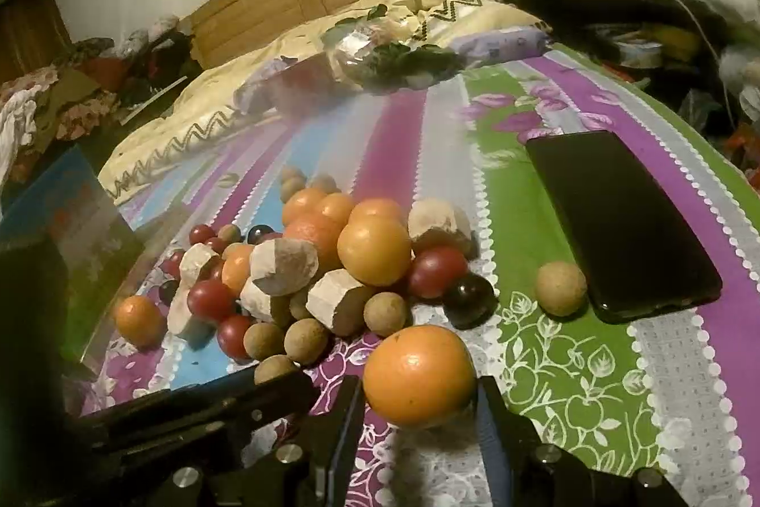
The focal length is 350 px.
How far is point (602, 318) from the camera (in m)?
0.143
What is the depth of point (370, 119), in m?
0.388
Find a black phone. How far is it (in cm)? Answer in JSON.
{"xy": [624, 226], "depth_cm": 16.2}
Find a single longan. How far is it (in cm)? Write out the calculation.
Location: (561, 288)
Edge pixels: (558, 260), (564, 321)
Size in the image = √((564 - 558)² + (321 - 260)²) = 61 px
Actual size ≈ 2.7 cm
Depth = focal length · actual size / size in the image = 350 · 2.7 / 61 = 15.5 cm
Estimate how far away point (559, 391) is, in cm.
12.9
